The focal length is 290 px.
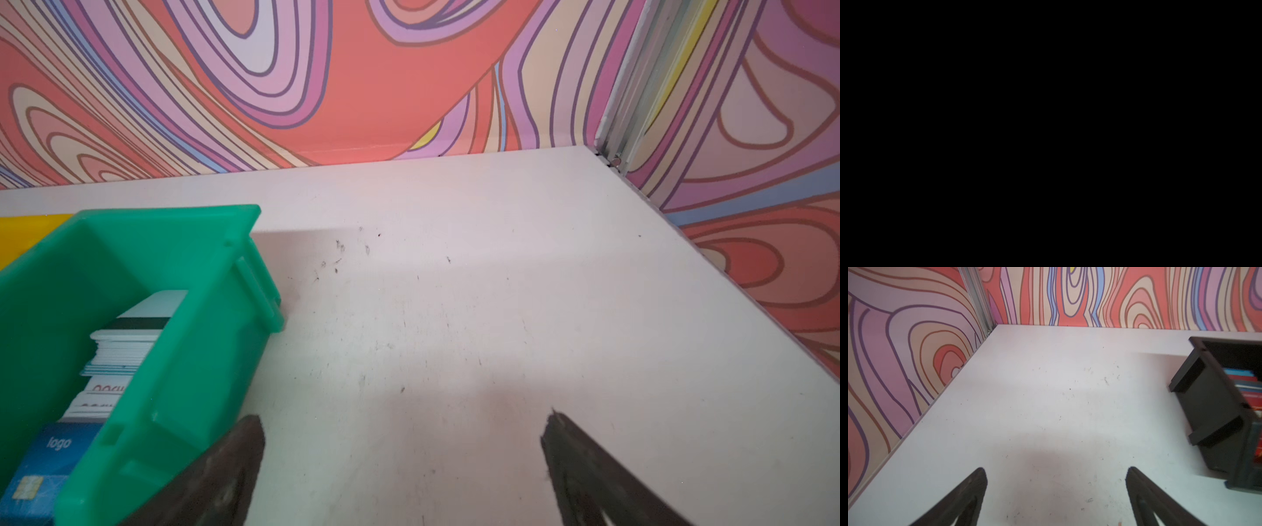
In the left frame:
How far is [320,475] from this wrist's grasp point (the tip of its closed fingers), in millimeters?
92

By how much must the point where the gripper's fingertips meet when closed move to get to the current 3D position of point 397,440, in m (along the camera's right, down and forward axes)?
(-0.005, 0.042, 0.069)

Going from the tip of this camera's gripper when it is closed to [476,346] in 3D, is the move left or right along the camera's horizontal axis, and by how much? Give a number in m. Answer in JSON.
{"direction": "right", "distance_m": 0.048}

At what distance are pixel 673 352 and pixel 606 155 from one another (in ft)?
1.030

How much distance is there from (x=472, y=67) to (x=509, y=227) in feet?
0.667

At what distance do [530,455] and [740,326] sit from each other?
18.3 centimetres

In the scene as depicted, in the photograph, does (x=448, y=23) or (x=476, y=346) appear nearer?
(x=476, y=346)

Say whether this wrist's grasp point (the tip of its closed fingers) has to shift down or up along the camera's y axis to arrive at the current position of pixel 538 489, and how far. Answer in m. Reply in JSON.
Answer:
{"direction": "down", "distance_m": 0.054}

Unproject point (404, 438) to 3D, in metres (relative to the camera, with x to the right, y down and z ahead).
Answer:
(-0.001, 0.092, 0.165)

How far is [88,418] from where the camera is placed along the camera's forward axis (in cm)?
15.8

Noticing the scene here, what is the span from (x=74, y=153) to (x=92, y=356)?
40.5cm

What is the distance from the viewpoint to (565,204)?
311 millimetres

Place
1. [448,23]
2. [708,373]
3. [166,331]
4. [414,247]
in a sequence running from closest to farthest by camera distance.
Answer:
[166,331]
[708,373]
[414,247]
[448,23]

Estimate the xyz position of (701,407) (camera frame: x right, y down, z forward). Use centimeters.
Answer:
(17.0, 7.7, 16.8)

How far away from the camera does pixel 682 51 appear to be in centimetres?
31.6

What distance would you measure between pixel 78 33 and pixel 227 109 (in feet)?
0.525

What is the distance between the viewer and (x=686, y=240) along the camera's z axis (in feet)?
0.883

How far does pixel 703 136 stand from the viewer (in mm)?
295

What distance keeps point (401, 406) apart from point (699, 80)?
41.1 cm

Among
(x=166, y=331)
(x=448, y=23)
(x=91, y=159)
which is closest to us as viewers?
(x=166, y=331)

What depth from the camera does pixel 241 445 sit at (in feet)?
0.272

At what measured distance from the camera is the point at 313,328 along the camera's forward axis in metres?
0.218

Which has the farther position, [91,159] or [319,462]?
[91,159]

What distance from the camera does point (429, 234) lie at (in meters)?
0.289

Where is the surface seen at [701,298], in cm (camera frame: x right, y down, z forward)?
(22.4, 2.5, 22.2)

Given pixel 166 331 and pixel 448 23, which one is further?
pixel 448 23

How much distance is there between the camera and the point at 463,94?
0.377 m
